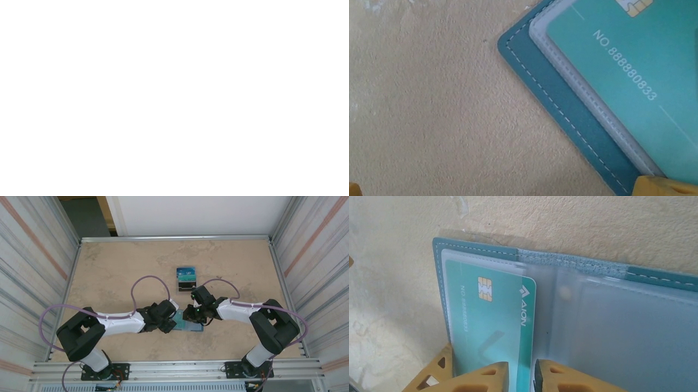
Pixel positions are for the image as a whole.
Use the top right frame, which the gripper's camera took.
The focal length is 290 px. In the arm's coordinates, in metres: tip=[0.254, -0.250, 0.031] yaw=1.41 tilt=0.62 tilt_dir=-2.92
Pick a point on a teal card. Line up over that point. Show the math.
Teal card: pixel (646, 57)
Spot straight below the gripper: (506, 181)
Gap right in the image: about 0.048 m
Gap up in the image: about 0.043 m
Image right, in the arm's axes = (cos(yaw), sin(yaw)) = (cos(1.41), sin(1.41)) = (0.160, 0.987)
Image up, in the arm's axes = (-sin(yaw), cos(yaw)) = (-0.987, 0.160)
Move = gap right * image right + gap up * image up = 0.048 * (0.160, 0.987) + 0.043 * (-0.987, 0.160) = (-0.035, 0.054) m
Goal = tip + move = (0.254, -0.250) + (-0.035, 0.054) = (0.219, -0.196) m
Distance to move = sqrt((-0.035)^2 + 0.054^2) = 0.064 m
Lined up before the move (within 0.02 m)? 0.064 >= 0.02, so no
